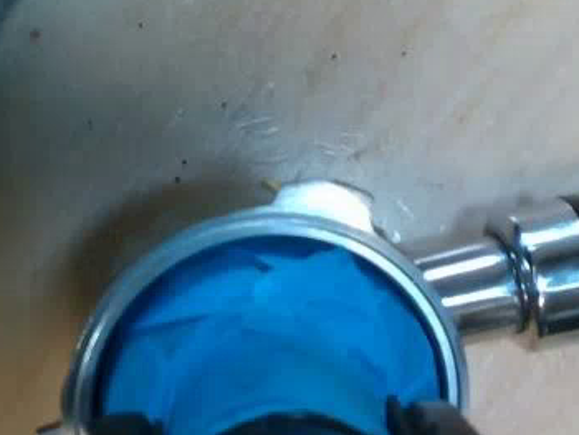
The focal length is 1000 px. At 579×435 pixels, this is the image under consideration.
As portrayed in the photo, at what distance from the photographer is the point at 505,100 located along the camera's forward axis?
0.636ft

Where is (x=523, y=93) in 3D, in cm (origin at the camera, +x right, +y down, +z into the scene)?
(4.4, -2.3, 19.5)

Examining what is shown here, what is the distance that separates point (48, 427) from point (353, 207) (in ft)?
0.223

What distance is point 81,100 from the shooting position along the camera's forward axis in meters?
0.179

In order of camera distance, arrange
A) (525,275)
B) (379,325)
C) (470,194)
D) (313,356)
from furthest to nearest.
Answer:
(470,194), (525,275), (379,325), (313,356)

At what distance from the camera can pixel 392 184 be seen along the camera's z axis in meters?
0.190

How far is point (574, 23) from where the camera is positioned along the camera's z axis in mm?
197

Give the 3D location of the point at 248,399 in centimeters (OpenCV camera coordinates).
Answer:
(-0.4, 1.7, 9.4)

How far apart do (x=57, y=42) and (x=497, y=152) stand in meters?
0.084

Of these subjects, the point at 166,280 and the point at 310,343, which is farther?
the point at 166,280

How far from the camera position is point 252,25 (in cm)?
18.5

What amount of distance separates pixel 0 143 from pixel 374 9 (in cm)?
7.2

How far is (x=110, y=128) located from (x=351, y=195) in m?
0.046

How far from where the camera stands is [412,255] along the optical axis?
0.623 ft

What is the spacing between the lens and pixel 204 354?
12.0cm

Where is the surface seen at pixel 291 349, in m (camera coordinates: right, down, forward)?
(0.000, 0.015, 0.115)

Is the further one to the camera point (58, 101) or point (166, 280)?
point (58, 101)

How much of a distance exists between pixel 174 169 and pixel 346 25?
42 millimetres

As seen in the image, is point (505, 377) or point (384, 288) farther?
point (505, 377)

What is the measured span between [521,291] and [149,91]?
0.243ft

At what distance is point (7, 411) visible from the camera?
17.6 centimetres

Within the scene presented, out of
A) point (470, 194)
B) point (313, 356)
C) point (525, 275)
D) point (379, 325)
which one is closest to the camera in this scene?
point (313, 356)

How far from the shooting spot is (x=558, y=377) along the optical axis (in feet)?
0.642
